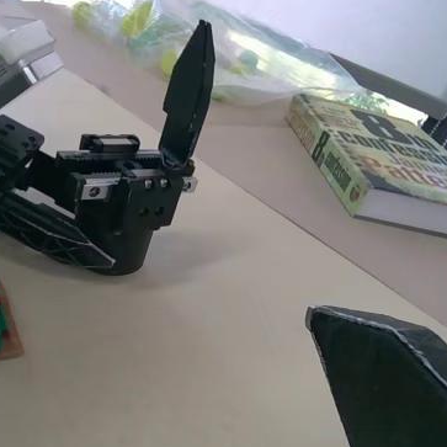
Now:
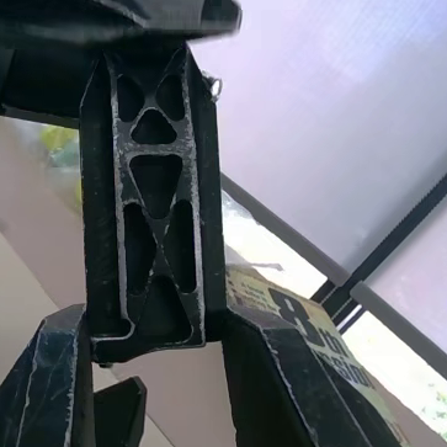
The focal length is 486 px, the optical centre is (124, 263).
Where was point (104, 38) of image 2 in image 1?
moved
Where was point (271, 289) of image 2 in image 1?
[353, 110]
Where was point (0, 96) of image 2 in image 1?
moved
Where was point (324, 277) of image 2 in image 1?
[425, 115]
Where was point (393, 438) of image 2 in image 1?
on the gripper
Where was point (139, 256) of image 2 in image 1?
moved
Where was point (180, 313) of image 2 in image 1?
moved
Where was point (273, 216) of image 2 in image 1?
[360, 66]
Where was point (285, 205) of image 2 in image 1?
[370, 52]
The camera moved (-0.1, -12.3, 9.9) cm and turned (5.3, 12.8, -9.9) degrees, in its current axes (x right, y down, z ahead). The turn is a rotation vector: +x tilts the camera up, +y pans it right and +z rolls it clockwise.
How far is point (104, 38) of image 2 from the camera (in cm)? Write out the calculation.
Match in image 1: it moved, so can't triangulate
Depth by eye ≈ 9.1 cm
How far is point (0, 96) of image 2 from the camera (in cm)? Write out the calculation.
Match in image 1: it moved, so can't triangulate
Depth by eye ≈ 14.3 cm
